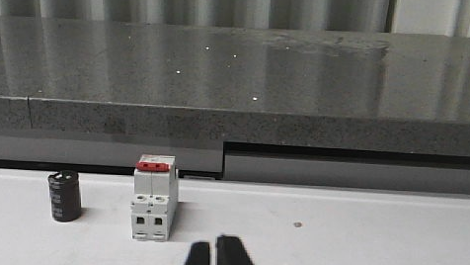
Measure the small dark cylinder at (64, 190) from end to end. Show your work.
Physical size ≈ 5.3 cm
Endpoints: (63, 171), (67, 221)
Size in pixels = √((67 - 63)² + (221 - 171)²) = 50 px
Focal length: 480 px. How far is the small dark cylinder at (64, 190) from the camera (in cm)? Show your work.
Depth = focal length × physical size / size in pixels = 480 × 5.3 / 50 = 50.9 cm
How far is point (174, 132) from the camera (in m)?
0.567
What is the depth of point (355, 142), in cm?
55.0
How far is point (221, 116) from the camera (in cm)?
55.3
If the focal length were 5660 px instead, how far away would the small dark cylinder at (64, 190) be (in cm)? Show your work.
Depth = focal length × physical size / size in pixels = 5660 × 5.3 / 50 = 600.0 cm
